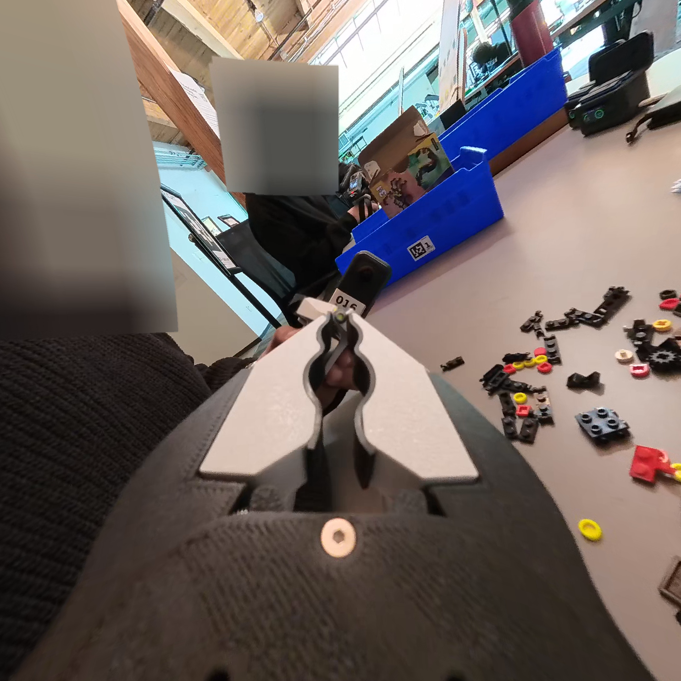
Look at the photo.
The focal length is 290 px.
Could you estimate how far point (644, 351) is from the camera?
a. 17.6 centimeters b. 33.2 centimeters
a
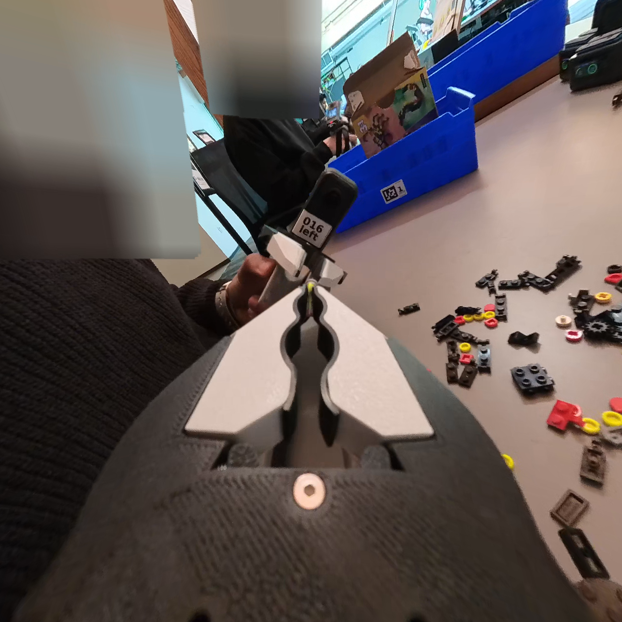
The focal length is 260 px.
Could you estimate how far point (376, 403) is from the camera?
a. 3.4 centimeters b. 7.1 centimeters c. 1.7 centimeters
b
